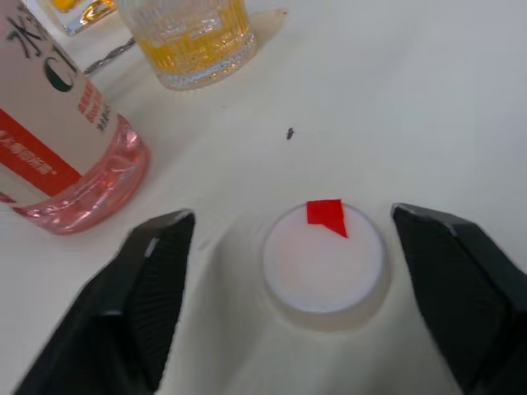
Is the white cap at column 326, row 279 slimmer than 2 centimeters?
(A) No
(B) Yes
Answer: (A)
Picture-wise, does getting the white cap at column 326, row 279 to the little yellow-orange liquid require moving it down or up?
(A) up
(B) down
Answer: (A)
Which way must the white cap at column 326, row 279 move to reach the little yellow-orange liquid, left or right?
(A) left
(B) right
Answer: (A)
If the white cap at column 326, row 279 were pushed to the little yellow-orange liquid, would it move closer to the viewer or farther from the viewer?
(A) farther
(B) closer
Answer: (A)
